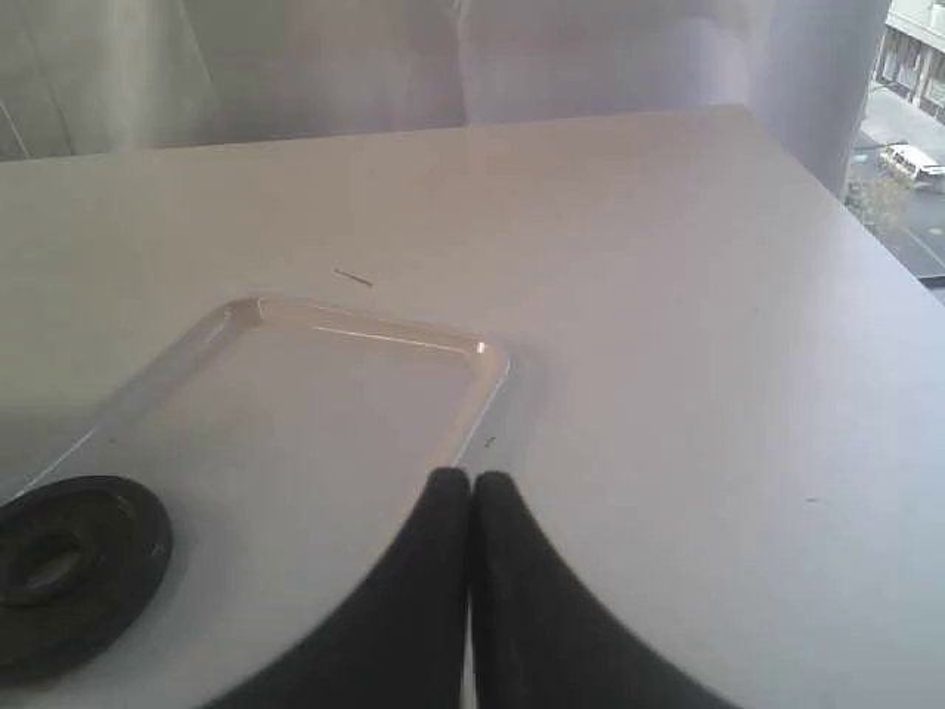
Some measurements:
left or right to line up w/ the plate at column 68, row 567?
left

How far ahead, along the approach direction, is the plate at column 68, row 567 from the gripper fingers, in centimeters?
15.6

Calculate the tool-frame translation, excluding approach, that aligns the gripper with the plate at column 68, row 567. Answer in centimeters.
16.8 to the left, then 13.5 down

